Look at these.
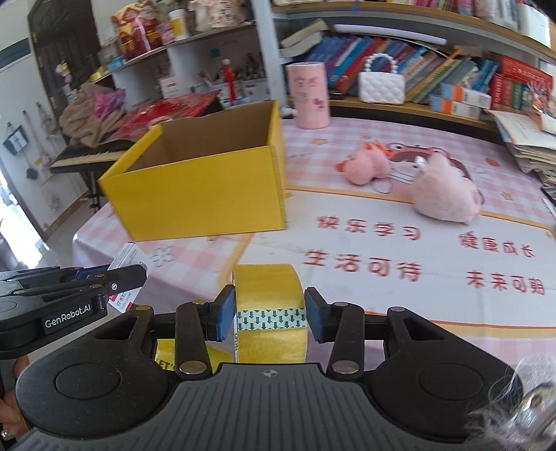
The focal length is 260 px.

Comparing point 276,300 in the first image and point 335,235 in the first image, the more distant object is point 335,235 in the first image.
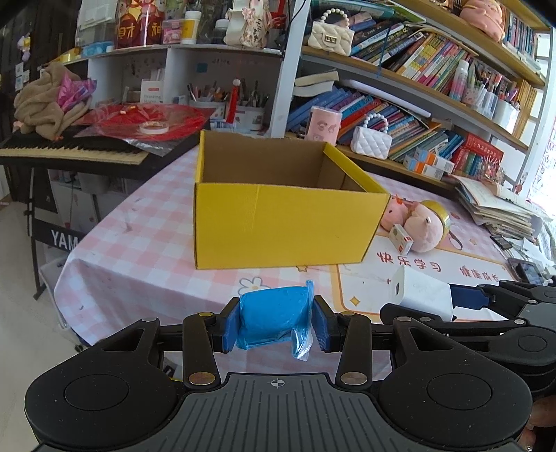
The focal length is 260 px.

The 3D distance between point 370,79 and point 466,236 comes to 57.7 centimetres.
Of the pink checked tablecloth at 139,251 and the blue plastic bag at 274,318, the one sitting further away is the pink checked tablecloth.
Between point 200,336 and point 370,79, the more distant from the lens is point 370,79.
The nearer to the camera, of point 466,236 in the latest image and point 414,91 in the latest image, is point 466,236 in the latest image.
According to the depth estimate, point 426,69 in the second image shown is 60.6 centimetres from the camera.
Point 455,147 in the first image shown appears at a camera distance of 45.1 centimetres.
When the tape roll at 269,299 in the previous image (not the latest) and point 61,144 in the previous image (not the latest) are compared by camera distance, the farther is point 61,144 in the previous image (not the latest).
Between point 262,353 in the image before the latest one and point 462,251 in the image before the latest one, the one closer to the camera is point 262,353 in the image before the latest one.
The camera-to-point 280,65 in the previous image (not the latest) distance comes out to 62.1 centimetres.
